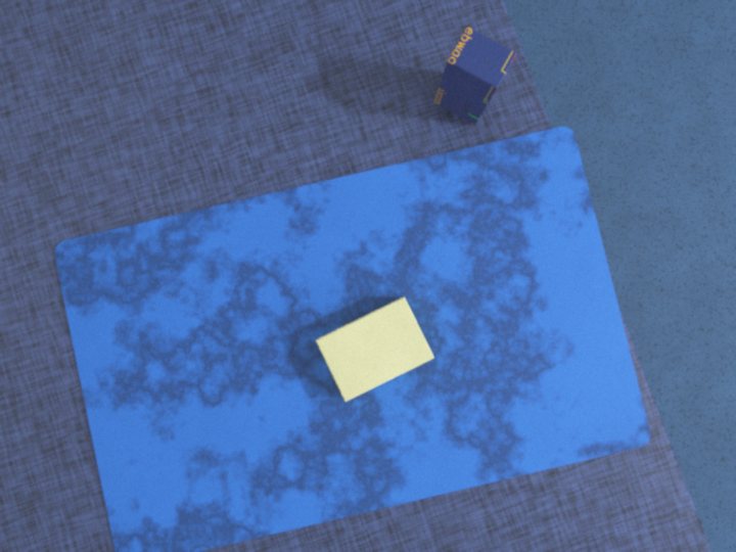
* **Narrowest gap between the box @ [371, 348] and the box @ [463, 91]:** 15 cm
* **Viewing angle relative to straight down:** 3 deg
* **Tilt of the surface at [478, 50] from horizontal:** 0 deg
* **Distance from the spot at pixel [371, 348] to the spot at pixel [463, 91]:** 20 cm
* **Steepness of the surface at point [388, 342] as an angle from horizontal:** 0 deg
